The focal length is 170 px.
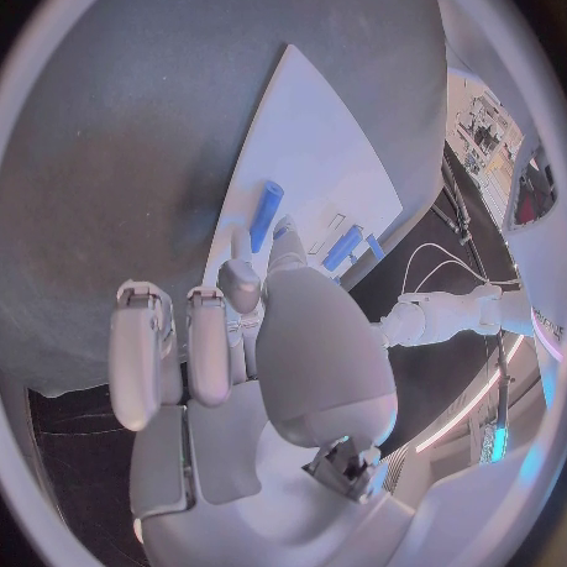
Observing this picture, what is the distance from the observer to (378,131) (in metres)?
0.120

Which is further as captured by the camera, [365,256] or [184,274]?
[365,256]

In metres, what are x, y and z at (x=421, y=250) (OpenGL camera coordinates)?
(0.632, 0.118, -0.610)

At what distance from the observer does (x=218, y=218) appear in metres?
0.115

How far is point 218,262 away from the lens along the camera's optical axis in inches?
5.62

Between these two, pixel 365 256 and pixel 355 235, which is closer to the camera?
pixel 355 235

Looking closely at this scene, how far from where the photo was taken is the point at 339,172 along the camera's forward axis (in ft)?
0.452

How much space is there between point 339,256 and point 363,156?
0.347 ft

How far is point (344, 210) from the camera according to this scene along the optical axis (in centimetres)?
19.1

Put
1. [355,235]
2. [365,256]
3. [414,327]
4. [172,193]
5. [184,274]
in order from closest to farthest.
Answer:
[172,193] → [184,274] → [355,235] → [414,327] → [365,256]

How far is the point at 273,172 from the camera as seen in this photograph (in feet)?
0.347

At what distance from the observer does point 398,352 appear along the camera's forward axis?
85.8cm

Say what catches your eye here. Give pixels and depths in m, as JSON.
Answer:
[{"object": "peg", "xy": [268, 206], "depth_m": 0.105}, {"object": "board", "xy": [316, 132], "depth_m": 0.097}]

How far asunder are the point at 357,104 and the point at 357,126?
0.017 m

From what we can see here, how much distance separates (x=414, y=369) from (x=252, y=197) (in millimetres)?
1163

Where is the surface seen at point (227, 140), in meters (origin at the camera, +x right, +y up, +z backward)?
(-0.030, 0.064, -0.077)

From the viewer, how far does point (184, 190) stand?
0.277 ft

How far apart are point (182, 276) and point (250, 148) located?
107 millimetres
